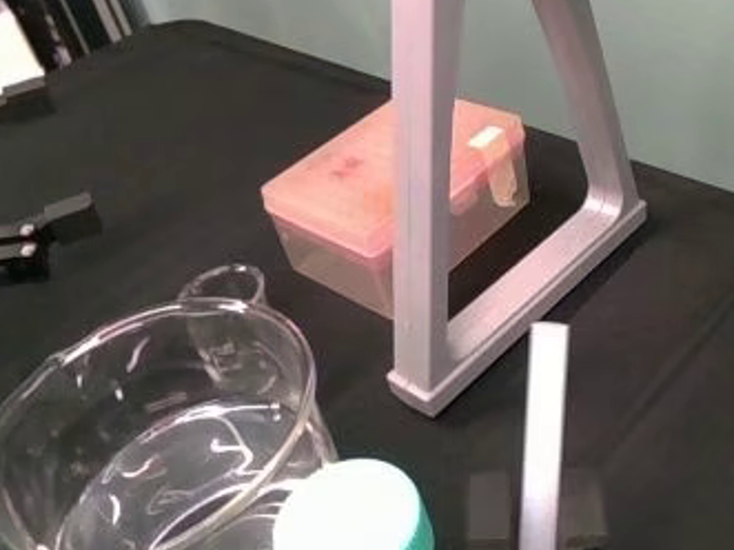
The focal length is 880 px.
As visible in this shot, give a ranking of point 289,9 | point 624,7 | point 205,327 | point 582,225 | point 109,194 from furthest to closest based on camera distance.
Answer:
point 289,9 → point 624,7 → point 109,194 → point 582,225 → point 205,327

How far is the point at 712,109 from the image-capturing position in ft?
2.473

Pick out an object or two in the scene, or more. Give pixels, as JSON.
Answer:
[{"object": "stirring rod", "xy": [542, 422]}]

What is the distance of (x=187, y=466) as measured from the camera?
292 mm

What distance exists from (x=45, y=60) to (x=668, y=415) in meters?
1.624

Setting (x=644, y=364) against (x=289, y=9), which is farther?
(x=289, y=9)

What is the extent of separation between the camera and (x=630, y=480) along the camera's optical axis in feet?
1.089

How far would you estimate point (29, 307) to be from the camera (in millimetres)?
512

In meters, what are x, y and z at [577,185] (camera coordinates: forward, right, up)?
(0.476, 0.118, 0.050)

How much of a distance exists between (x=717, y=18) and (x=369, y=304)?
450 millimetres

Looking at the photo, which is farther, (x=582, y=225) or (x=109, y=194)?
(x=109, y=194)

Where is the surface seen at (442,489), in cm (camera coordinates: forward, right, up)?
(35.0, 3.0, -8.3)

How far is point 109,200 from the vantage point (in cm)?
58.3

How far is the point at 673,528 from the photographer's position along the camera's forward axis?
0.312 metres

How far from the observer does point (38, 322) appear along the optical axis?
0.500m

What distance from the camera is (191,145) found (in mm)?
614

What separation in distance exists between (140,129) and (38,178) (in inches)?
2.99

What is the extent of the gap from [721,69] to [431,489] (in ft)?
1.743
